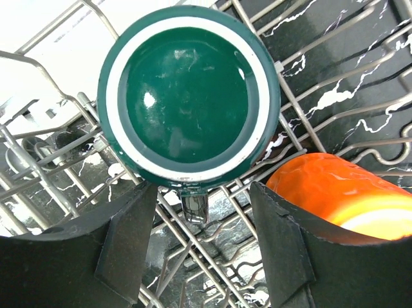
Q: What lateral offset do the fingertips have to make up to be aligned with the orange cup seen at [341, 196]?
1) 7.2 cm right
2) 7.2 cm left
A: 1
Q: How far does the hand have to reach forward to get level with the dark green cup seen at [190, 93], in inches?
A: 0.4 in.
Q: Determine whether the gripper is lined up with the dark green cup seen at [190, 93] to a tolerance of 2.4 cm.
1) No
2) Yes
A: 1
